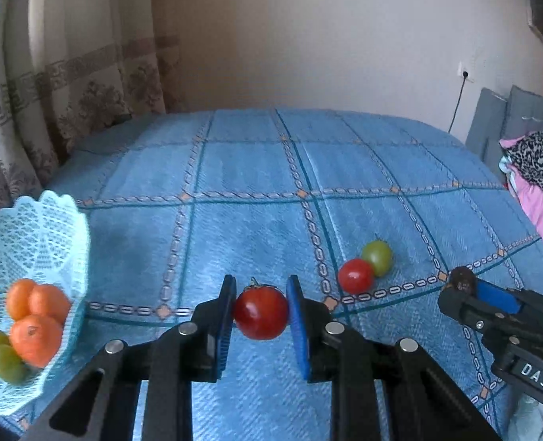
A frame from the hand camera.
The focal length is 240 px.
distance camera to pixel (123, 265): 183 millimetres
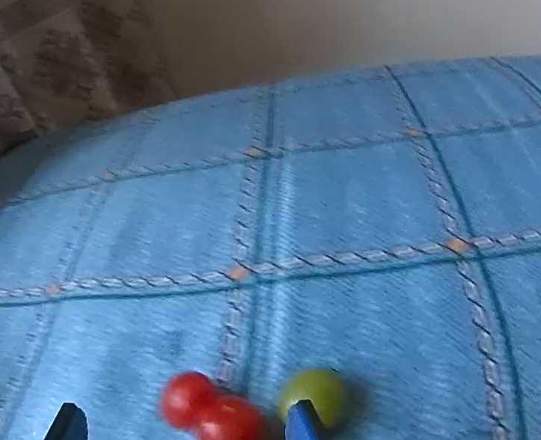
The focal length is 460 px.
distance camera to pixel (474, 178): 283 millimetres
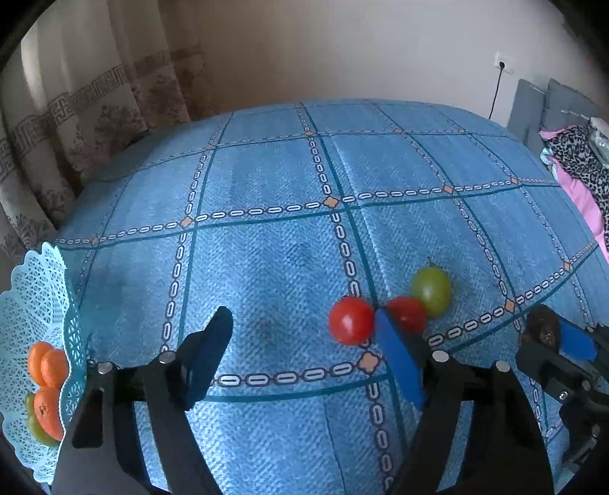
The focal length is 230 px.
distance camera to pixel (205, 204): 196 millimetres
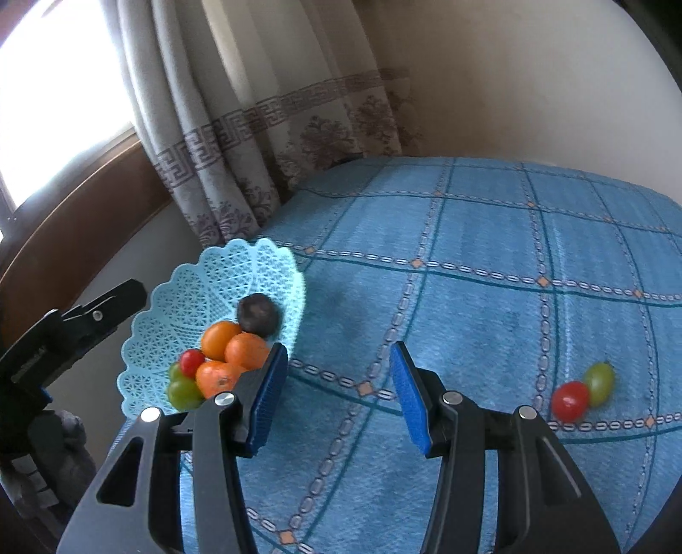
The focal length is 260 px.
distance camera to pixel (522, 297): 185 millimetres
